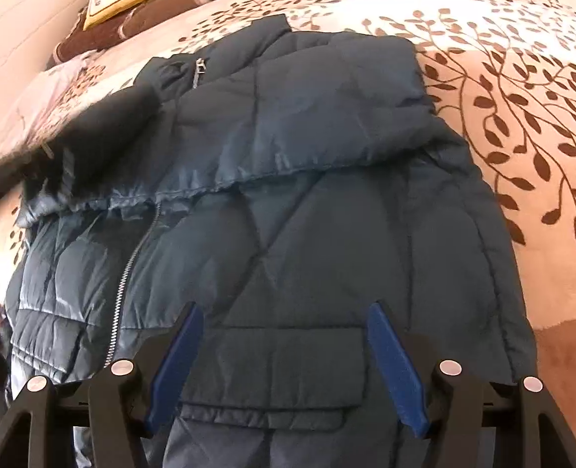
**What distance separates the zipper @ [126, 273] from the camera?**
0.220 metres.

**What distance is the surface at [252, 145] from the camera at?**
0.235 metres.

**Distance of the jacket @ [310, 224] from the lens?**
0.193 metres.

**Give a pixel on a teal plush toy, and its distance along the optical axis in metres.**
Teal plush toy not visible.

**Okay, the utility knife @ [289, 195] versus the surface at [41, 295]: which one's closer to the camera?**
No utility knife in this image.

